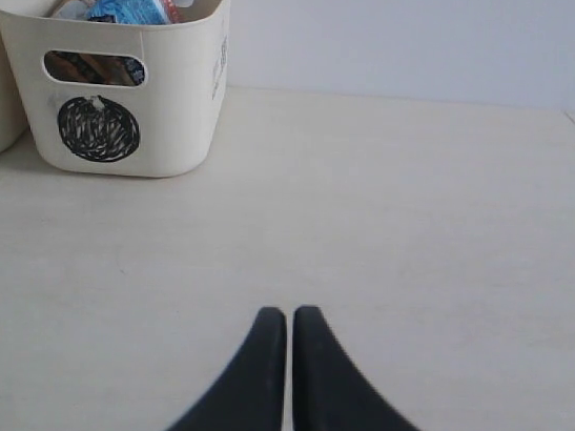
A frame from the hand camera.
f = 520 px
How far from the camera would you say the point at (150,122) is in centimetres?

about 43.5 centimeters

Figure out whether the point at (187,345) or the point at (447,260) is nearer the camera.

the point at (187,345)

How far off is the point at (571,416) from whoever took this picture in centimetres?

about 30.6 centimeters

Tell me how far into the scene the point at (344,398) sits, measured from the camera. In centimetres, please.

about 7.9 centimeters

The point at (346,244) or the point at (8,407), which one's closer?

the point at (8,407)

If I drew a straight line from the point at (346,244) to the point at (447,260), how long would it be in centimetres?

about 8.1 centimeters

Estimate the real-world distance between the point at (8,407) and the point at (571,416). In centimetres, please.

about 31.9 centimeters

